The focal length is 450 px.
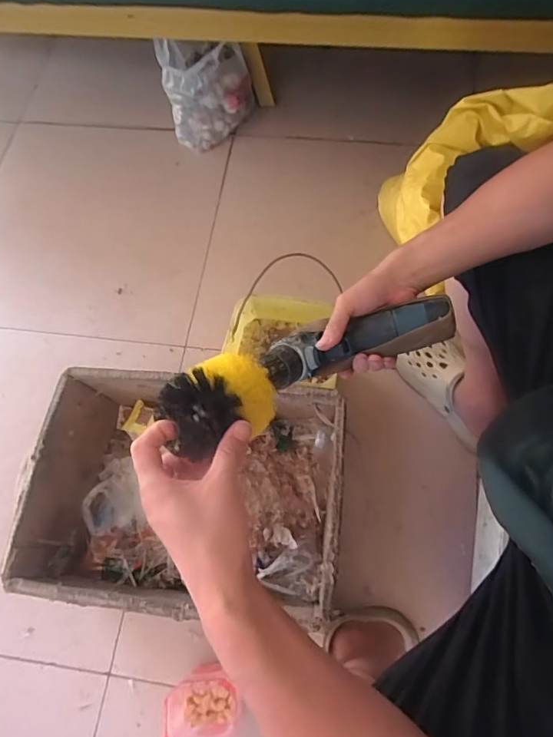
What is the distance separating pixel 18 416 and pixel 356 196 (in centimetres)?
85.0

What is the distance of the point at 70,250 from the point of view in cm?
105.7

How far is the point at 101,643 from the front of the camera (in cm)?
76.1

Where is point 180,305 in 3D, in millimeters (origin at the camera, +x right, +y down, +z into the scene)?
(-204, -136, 966)

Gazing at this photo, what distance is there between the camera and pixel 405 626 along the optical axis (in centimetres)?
71.3

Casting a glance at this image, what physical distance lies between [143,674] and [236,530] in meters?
0.59

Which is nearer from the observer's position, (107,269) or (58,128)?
(107,269)

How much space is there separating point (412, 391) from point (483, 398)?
15.7 centimetres

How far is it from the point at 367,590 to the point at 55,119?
1327 millimetres

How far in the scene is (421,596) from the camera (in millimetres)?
755

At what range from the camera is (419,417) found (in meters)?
0.84

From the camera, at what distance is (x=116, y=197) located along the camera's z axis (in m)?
1.11

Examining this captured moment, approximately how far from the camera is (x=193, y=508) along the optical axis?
320 mm

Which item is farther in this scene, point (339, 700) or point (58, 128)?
point (58, 128)

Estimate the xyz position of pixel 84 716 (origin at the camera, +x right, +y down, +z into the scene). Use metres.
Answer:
(-0.305, 0.556, 0.725)

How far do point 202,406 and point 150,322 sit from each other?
0.63 metres

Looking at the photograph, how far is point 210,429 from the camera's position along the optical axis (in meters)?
0.36

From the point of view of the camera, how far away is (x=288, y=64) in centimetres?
104.1

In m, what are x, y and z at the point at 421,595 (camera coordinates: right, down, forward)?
(0.249, 0.389, 0.756)

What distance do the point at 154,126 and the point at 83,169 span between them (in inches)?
8.24

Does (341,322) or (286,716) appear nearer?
(286,716)

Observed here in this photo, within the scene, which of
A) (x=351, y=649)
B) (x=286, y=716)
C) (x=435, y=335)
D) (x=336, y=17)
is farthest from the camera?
(x=336, y=17)

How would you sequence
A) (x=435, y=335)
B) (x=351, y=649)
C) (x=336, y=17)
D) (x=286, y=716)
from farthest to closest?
(x=336, y=17)
(x=351, y=649)
(x=435, y=335)
(x=286, y=716)
